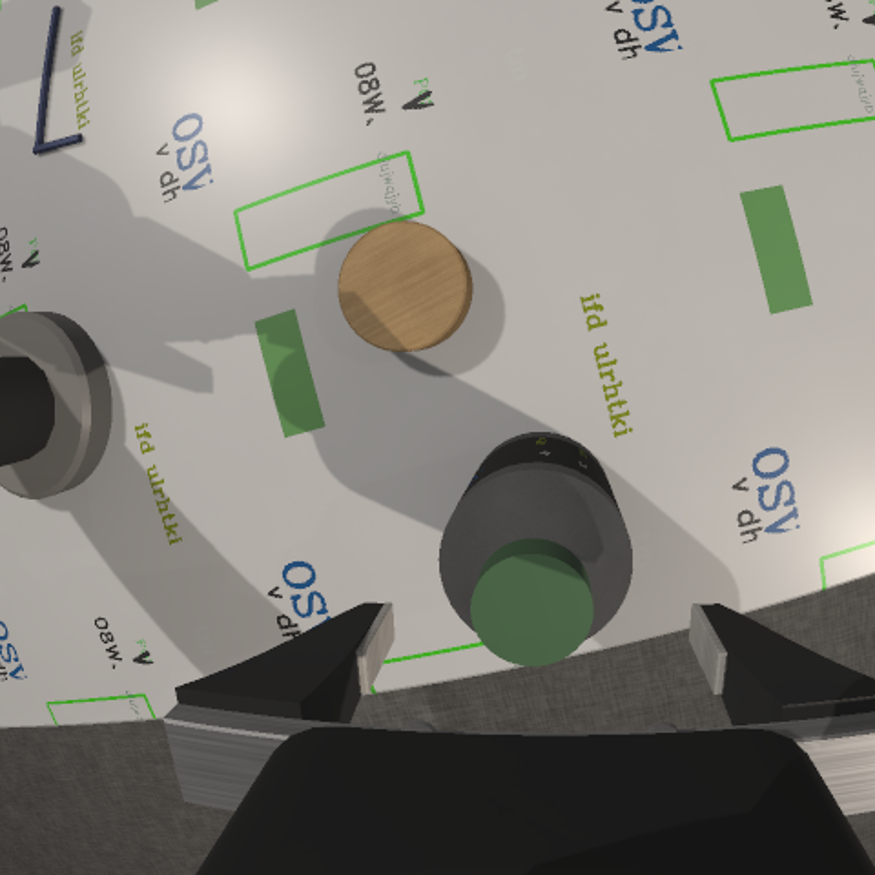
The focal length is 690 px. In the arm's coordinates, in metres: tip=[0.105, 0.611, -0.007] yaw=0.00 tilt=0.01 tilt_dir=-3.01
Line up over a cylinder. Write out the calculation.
Cylinder: pixel (405, 287)
Spot straight below the gripper: (542, 611)
Offset right in the image ≈ -0.052 m
Offset up in the image ≈ 0.085 m
Image right, in the arm's axes = (cos(yaw), sin(yaw)) = (cos(0.00), sin(0.00)) = (1.000, 0.000)
Image up, in the arm's axes = (-sin(yaw), cos(yaw)) = (0.000, 1.000)
Move = offset right × image right + offset up × image up = -0.052 × (1.000, 0.000) + 0.085 × (0.000, 1.000) = (-0.052, 0.085) m
Goal = tip + move = (0.105, 0.611) + (-0.052, 0.085) = (0.053, 0.696) m
Length of the move = √((-0.052)² + 0.085²) = 0.100 m
Lined up before the move (within 0.02 m)? 0.100 ≥ 0.02, so no
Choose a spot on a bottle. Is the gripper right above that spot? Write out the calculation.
Bottle: pixel (536, 549)
Spot straight below the gripper: (542, 611)
Offset right in the image ≈ -0.002 m
Offset up in the image ≈ 0.015 m
Image right, in the arm's axes = (cos(yaw), sin(yaw)) = (cos(0.00), sin(0.00)) = (1.000, 0.000)
Image up, in the arm's axes = (-sin(yaw), cos(yaw)) = (0.000, 1.000)
Move = offset right × image right + offset up × image up = -0.002 × (1.000, 0.000) + 0.015 × (0.000, 1.000) = (-0.002, 0.015) m
Goal = tip + move = (0.105, 0.611) + (-0.002, 0.015) = (0.103, 0.626) m
Length of the move = √((-0.002)² + 0.015²) = 0.015 m
Lined up (within 0.02 m)? 0.015 < 0.02, so yes
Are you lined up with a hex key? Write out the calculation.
Hex key: pixel (46, 93)
Spot straight below the gripper: (542, 611)
Offset right in the image ≈ -0.249 m
Offset up in the image ≈ 0.200 m
Image right, in the arm's axes = (cos(yaw), sin(yaw)) = (cos(0.00), sin(0.00)) = (1.000, 0.000)
Image up, in the arm's axes = (-sin(yaw), cos(yaw)) = (0.000, 1.000)
Move = offset right × image right + offset up × image up = -0.249 × (1.000, 0.000) + 0.200 × (0.000, 1.000) = (-0.249, 0.200) m
Goal = tip + move = (0.105, 0.611) + (-0.249, 0.200) = (-0.144, 0.811) m
Length of the move = √((-0.249)² + 0.200²) = 0.319 m
Lined up (within 0.02 m)? 0.319 ≥ 0.02, so no
